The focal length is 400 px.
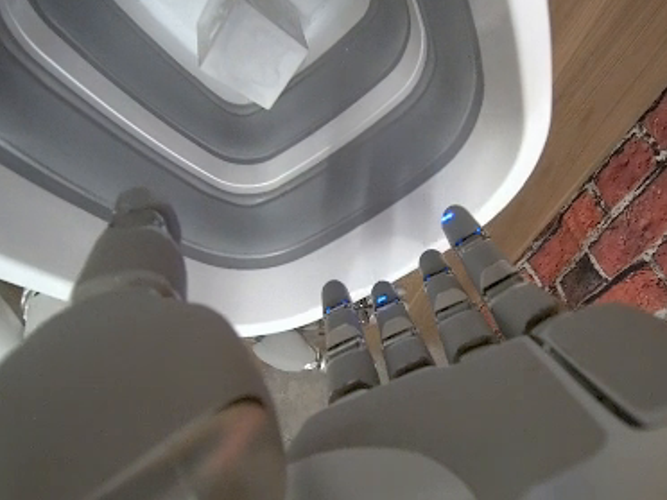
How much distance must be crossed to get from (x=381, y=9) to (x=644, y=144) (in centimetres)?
41.6

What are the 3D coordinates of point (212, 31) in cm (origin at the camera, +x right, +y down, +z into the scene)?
(-7.4, -12.7, 27.6)

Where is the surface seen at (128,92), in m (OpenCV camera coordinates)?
(-0.120, -0.086, 0.264)

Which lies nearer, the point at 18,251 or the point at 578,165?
the point at 18,251

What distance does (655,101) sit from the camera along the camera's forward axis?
1.489ft

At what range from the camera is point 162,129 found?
276 millimetres

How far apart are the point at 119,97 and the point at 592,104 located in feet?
1.54

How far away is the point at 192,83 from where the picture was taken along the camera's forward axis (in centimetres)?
31.1

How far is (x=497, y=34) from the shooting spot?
156mm

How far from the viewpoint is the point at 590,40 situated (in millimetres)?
377

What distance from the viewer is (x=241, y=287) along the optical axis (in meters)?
0.27

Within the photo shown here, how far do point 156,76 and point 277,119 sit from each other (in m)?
0.08

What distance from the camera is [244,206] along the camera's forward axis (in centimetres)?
29.4

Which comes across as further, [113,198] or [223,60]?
[223,60]

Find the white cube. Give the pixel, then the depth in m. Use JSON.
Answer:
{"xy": [257, 22], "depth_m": 0.263}

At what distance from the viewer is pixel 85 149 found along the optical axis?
22.7cm

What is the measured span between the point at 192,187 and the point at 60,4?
0.341 feet

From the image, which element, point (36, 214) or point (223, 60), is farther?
point (223, 60)
